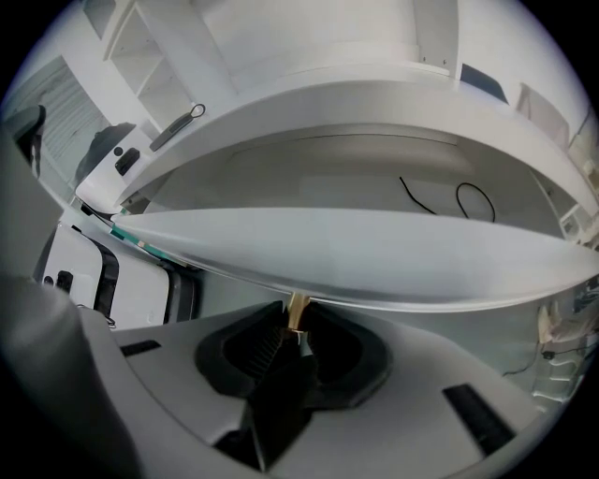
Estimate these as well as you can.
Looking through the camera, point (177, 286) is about 740mm away.
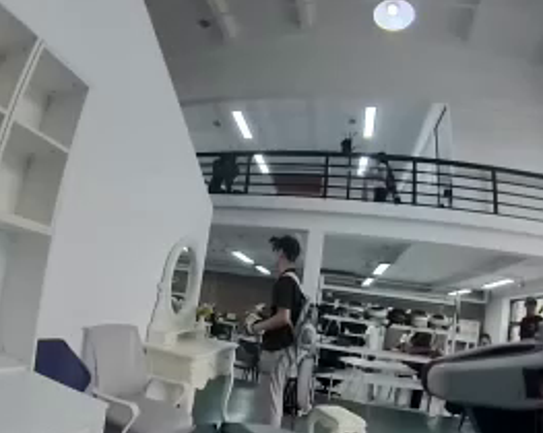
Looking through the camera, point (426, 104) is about 5215mm away.
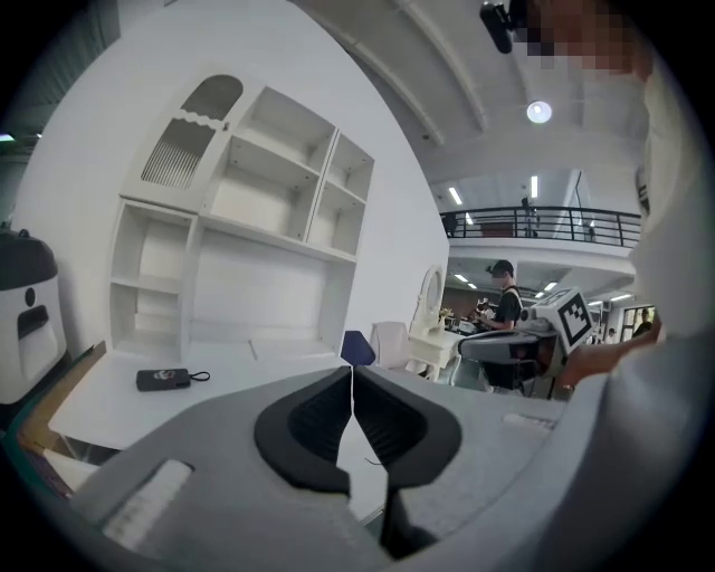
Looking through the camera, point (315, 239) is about 949mm away.
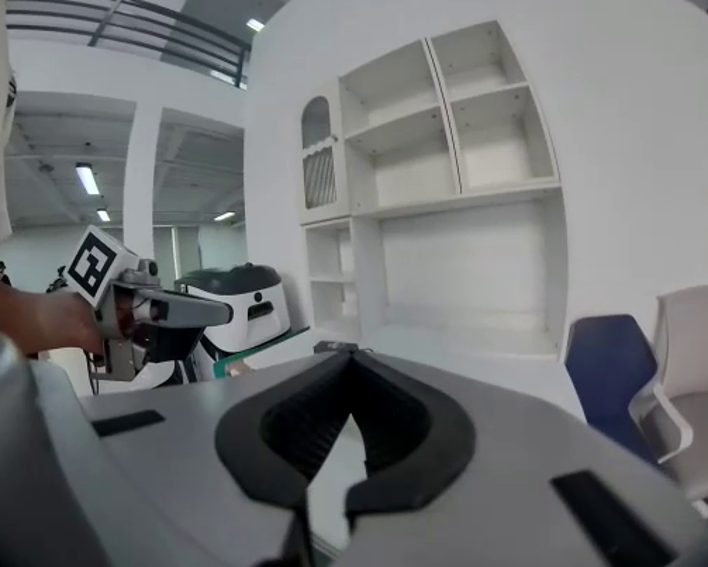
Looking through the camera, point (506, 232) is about 690mm away.
